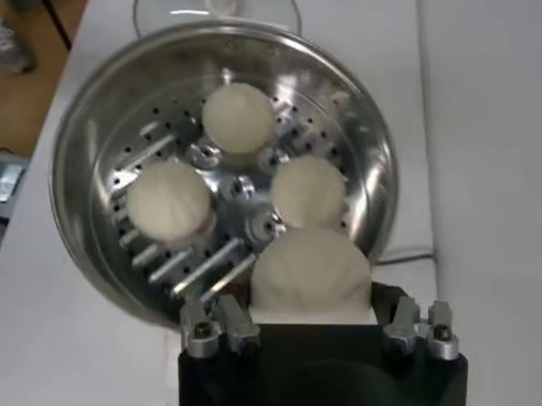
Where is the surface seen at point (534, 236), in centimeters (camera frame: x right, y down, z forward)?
(27.7, 3.5, 36.6)

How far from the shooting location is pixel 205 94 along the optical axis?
1.371 feet

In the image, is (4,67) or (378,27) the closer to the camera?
(378,27)

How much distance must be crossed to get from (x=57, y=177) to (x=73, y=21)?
1.524 meters

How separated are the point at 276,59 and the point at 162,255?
23.8cm

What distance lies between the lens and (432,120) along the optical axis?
2.031 feet

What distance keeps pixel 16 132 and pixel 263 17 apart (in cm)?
112.1

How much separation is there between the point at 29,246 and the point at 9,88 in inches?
48.00

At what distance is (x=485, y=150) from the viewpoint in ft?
1.525

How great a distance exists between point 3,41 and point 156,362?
1.412 metres

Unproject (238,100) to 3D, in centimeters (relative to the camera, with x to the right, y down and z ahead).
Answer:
(-3.2, -10.3, 37.3)

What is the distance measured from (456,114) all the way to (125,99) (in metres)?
0.466

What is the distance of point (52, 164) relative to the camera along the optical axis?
11.86 inches

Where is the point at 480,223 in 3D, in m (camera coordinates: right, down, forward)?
(0.271, 0.026, 0.455)

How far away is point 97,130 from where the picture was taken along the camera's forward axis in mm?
354

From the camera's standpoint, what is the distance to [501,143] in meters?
0.435

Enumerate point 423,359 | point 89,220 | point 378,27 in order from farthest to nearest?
1. point 378,27
2. point 89,220
3. point 423,359

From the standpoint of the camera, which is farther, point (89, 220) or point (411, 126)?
point (411, 126)

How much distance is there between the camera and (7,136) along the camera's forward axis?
1.337 metres

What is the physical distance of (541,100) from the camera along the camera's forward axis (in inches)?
14.95

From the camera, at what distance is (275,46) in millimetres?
386

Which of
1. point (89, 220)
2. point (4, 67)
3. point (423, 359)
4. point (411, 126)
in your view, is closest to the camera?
point (423, 359)

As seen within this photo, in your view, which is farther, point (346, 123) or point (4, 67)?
point (4, 67)
